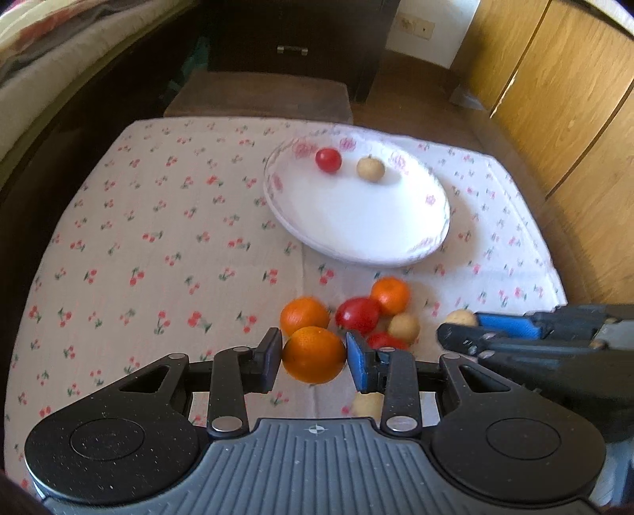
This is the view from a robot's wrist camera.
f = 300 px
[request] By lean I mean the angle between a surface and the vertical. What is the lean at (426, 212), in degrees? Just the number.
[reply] 44
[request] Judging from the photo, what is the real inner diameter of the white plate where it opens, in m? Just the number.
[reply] 0.18
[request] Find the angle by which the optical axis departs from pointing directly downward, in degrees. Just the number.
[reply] 36
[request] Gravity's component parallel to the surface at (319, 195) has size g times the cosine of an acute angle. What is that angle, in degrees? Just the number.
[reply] 87
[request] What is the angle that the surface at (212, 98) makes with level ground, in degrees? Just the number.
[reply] 3
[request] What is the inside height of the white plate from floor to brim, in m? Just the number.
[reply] 0.03
